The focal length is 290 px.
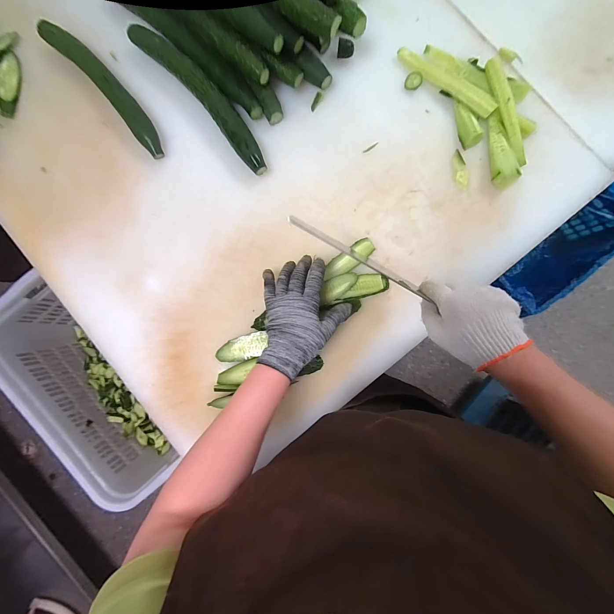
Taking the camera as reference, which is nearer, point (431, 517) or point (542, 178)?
point (431, 517)

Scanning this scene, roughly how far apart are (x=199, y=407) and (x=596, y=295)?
5.925ft

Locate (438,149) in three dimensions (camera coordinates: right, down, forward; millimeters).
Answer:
(215, -258, 472)

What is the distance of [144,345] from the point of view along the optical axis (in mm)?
462

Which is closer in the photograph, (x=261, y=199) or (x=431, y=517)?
(x=431, y=517)

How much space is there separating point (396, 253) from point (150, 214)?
0.410 metres

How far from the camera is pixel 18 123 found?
0.492m

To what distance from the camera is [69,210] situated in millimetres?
478

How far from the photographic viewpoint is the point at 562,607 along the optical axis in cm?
11.9

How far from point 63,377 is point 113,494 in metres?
0.415

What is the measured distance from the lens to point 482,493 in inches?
6.85

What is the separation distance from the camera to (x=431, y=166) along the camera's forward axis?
0.472m

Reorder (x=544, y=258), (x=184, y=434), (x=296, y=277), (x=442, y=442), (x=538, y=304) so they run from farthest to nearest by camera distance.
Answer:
1. (x=544, y=258)
2. (x=538, y=304)
3. (x=184, y=434)
4. (x=296, y=277)
5. (x=442, y=442)

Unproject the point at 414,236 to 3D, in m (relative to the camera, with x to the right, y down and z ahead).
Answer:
(0.172, -0.113, 0.464)

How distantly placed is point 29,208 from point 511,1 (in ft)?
2.909

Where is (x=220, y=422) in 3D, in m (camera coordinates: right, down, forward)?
(-0.095, 0.127, 0.317)

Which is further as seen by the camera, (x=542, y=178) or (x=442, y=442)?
(x=542, y=178)

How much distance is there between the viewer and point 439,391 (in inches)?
52.20

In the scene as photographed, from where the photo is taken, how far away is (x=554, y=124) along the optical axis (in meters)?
0.470

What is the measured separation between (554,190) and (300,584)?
0.619 m

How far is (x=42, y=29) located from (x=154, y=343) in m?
0.530

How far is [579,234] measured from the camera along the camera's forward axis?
1281 mm

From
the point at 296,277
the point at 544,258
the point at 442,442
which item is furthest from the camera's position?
the point at 544,258
